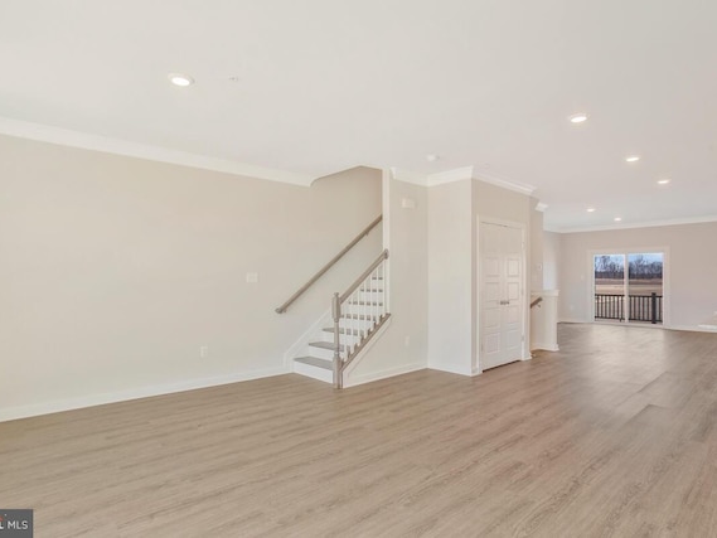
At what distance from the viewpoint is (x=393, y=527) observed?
7.06ft

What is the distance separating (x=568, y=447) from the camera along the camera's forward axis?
3.17 m

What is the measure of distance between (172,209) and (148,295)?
3.18ft

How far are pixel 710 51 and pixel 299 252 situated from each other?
4410mm

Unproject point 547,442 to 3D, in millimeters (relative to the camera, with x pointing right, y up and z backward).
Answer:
(1472, -1357, -3270)

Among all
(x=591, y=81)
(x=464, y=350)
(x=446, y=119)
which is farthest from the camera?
(x=464, y=350)

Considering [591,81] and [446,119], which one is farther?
[446,119]

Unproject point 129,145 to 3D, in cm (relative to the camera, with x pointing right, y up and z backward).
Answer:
(-237, 128, -423)

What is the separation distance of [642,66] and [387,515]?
3.18 m

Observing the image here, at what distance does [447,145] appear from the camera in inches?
174

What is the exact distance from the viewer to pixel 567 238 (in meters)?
12.2

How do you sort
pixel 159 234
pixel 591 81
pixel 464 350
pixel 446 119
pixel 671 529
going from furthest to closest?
pixel 464 350 > pixel 159 234 > pixel 446 119 > pixel 591 81 > pixel 671 529

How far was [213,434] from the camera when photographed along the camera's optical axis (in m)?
3.39

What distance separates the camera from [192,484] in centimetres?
256

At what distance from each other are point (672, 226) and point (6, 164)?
12841 mm

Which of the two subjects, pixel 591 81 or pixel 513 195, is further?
pixel 513 195

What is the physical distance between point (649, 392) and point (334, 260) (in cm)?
411

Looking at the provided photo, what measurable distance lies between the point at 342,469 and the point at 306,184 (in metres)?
3.90

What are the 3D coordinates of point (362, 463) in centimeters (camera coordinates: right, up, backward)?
(2, -135, -288)

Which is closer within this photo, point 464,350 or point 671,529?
point 671,529

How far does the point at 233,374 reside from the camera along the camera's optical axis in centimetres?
501

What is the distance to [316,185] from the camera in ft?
19.2

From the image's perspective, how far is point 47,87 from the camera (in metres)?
2.99
